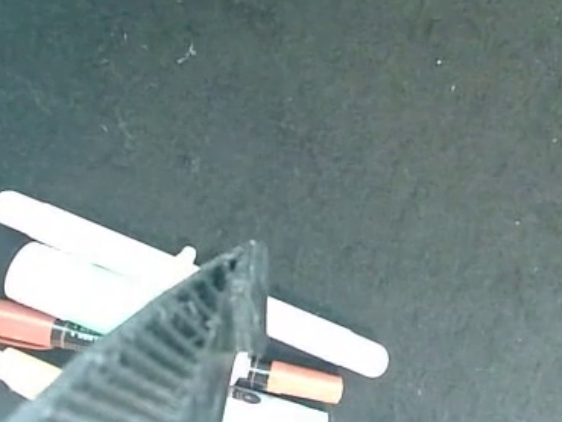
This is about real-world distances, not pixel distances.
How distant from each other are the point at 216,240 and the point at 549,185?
114 mm

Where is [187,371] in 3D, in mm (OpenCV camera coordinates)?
(-17, 30, 132)

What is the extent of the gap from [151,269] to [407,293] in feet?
0.286

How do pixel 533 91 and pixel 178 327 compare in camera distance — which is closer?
pixel 178 327

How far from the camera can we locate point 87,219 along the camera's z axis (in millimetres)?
239

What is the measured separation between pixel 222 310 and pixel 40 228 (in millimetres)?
110

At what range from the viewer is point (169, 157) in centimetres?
23.6

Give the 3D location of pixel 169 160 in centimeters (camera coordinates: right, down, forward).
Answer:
(-3.8, -1.7, 23.6)

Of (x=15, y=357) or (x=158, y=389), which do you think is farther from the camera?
(x=15, y=357)

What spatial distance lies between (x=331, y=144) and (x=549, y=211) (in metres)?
0.076

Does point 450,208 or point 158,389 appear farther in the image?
point 450,208

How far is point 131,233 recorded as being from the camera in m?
0.239

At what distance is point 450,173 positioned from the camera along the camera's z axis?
0.765 ft

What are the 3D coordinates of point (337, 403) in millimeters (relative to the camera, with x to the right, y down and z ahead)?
(20, 66, 245)

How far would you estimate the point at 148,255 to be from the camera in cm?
23.2

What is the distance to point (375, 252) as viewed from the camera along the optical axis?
237 millimetres

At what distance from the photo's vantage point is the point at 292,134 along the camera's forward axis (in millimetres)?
233

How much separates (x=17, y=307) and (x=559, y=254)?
184mm

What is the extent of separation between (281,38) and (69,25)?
0.238ft

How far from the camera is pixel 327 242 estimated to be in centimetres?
23.8

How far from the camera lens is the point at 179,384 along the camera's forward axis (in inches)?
5.09
